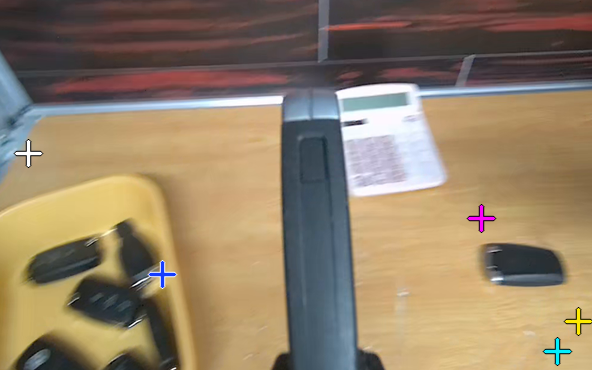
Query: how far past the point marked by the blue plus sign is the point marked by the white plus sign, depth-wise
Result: It's 11.7 centimeters farther away.
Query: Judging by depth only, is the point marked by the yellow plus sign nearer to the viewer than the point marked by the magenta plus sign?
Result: yes
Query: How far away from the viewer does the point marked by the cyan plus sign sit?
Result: That's 36.1 centimeters.
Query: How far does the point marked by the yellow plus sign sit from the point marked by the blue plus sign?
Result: I get 39.8 centimeters.
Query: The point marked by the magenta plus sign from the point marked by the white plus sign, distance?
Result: roughly 55.9 centimeters
